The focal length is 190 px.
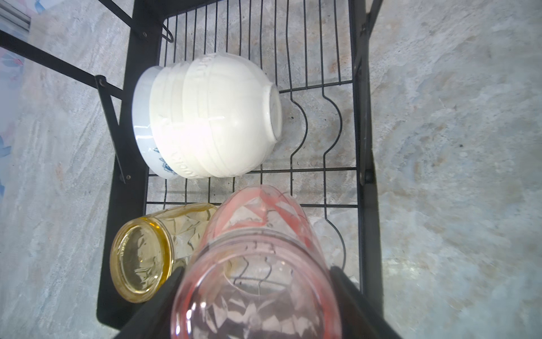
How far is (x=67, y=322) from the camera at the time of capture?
329mm

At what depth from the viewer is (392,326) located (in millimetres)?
188

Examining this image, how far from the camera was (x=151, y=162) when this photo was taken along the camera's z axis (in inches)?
7.18

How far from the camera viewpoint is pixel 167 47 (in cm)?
33.0

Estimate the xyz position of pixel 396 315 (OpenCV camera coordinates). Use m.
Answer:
(0.140, 0.135, 0.188)

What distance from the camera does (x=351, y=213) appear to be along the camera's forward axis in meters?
0.211

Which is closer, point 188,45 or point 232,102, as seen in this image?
point 232,102

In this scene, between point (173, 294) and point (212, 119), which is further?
point (212, 119)

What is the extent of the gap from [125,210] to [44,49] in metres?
0.519

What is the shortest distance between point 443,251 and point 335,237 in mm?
96

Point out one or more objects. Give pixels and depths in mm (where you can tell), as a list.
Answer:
- cream bowls (211, 117): 148 mm
- yellow tumbler (140, 258): 160 mm
- pink tumbler (257, 223)

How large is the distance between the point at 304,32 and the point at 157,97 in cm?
20.7

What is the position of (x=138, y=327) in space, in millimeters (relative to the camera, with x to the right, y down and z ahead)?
(-38, 48, 62)

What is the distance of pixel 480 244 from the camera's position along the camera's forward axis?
175 millimetres

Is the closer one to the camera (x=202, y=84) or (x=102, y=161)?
(x=202, y=84)

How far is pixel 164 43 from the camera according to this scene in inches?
13.08

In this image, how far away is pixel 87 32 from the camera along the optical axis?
16.26 inches

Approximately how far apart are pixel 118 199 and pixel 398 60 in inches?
14.50
